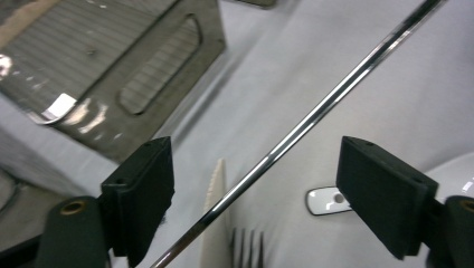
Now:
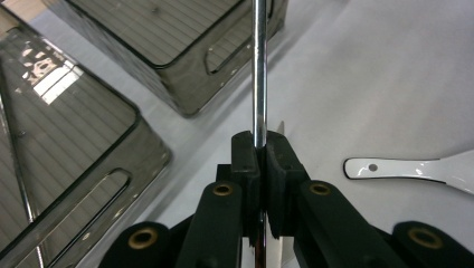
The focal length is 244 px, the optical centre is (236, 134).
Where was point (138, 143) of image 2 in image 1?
[30, 220]
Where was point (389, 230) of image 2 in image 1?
out of view
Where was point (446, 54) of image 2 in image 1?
[406, 50]
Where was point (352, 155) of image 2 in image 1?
[316, 185]
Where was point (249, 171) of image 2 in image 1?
on the gripper
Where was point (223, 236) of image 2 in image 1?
on the gripper
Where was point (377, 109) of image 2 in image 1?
[338, 125]
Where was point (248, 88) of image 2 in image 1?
[191, 122]
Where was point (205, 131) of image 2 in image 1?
hidden
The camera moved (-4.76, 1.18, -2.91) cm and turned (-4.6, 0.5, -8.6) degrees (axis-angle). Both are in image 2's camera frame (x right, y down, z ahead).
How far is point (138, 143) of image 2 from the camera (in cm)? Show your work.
Match in image 1: (30, 220)
Lens distortion: small
Corrected for the turn = (30, 220) rotated by (4.6, -0.5, 8.6) degrees = (21, 168)
Disparity in x = 21 − 138 = -117 px
Pixels from centre = 21 − 236 = -215 px
Depth = (focal length × move right − pixels from centre × move ahead) / disparity = (244 × (-4.76) − (-215) × (-2.91)) / (-117) = (-1161.44 − 625.65) / (-117) = -1787.09 / (-117) = 15.3 cm
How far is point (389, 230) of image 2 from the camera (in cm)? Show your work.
Match in image 1: out of view, so can't triangulate
Depth by eye ≈ 17.9 cm
